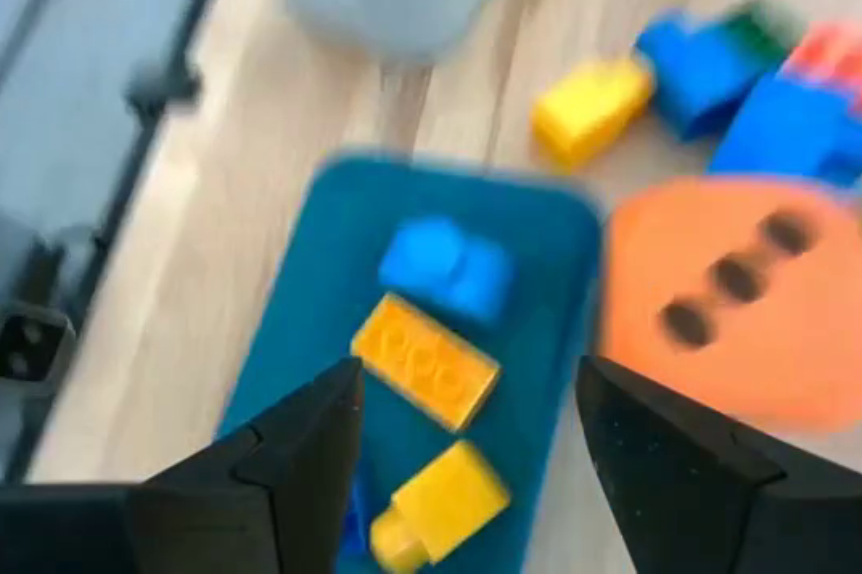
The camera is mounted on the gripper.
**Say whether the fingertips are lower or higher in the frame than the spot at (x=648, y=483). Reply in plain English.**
The fingertips are higher in the frame.

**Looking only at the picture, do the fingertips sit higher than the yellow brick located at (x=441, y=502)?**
Yes.

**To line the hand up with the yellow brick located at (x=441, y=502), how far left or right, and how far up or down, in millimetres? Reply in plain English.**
In its own frame, the gripper should go toward the yellow brick located at (x=441, y=502) by 2 millimetres left and 93 millimetres down.

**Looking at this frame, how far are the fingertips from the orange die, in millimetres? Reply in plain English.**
The distance separating the orange die from the fingertips is 104 millimetres.

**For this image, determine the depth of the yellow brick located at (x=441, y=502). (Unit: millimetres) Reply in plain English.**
The picture puts the yellow brick located at (x=441, y=502) at a depth of 201 millimetres.

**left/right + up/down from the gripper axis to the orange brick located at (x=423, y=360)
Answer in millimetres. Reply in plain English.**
The alignment correction needed for the orange brick located at (x=423, y=360) in the gripper frame is 9 millimetres left and 58 millimetres down.

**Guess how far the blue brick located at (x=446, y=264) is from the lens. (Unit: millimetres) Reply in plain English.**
Relative to the camera, the blue brick located at (x=446, y=264) sits at a depth of 215 millimetres.

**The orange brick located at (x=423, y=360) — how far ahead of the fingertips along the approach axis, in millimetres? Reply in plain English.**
Projected onto the approach axis, the distance from the fingertips to the orange brick located at (x=423, y=360) comes to 113 millimetres.

